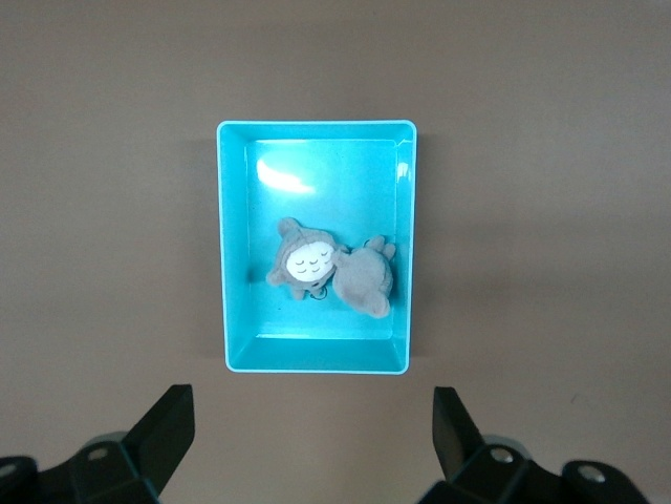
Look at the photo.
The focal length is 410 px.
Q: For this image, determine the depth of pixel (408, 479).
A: about 26.2 inches
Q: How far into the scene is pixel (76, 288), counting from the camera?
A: about 24.6 inches
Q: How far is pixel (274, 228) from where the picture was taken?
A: about 23.9 inches
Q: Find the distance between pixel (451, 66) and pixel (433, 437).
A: about 21.6 inches
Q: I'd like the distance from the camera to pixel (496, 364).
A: about 24.9 inches
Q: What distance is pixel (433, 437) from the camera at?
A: about 5.8 inches
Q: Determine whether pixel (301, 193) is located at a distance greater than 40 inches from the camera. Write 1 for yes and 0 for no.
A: 0
